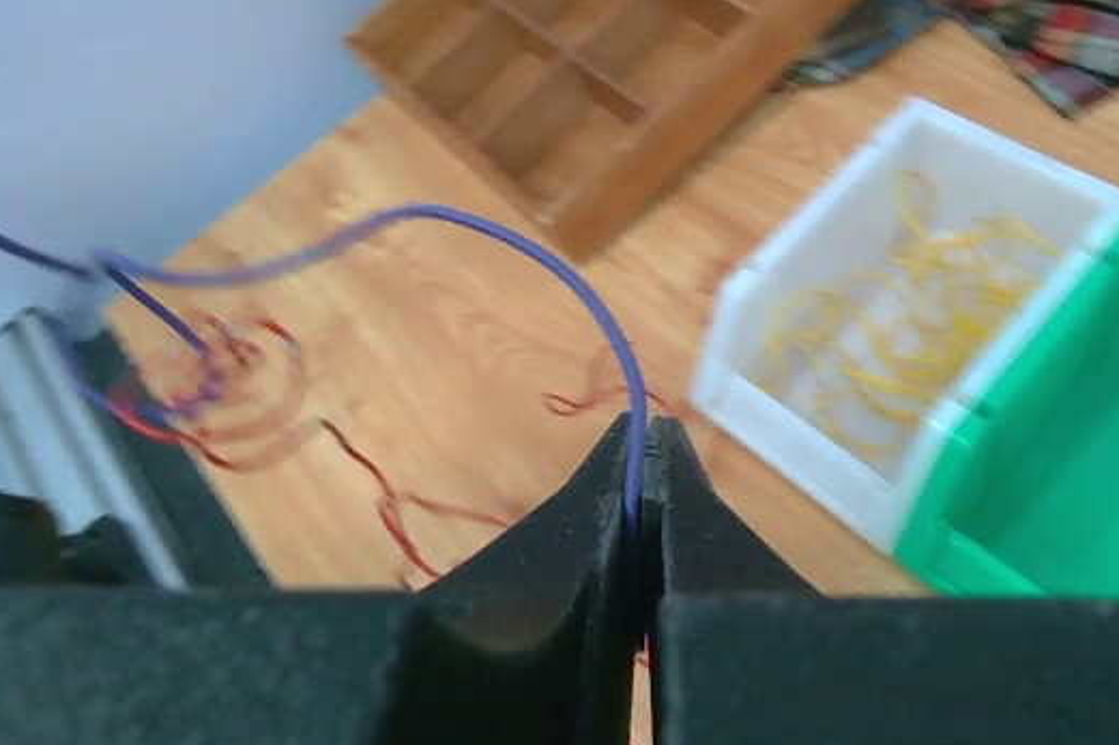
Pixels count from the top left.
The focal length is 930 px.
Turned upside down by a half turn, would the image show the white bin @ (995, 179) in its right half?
no
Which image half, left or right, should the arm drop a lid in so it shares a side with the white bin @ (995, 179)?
right
